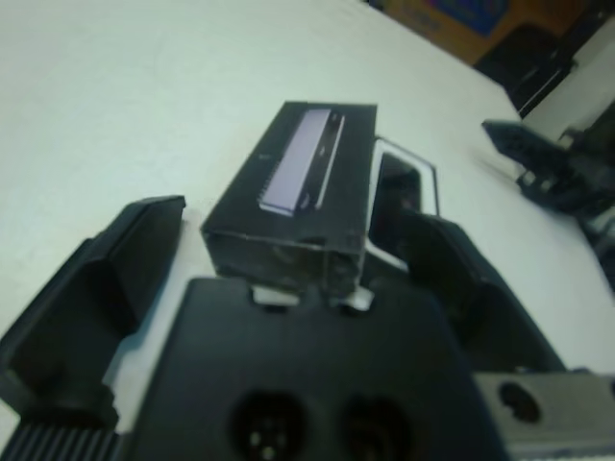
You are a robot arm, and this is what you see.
Along the viewing direction, how far away is point 303,228?
=> 9.9cm.
Of point 539,365 and the lid at 300,192, is the latter farther from the camera?
=> Yes.
Compute the depth of point 170,75 in camera coordinates.
=> 18.4cm.
Please report the distance between the lens and point 296,130.
=> 14.9cm.
Point 340,78 — depth?
=> 29.1cm.
How far does point 216,170 lie from the point of view of this shot?
=> 14.9cm.
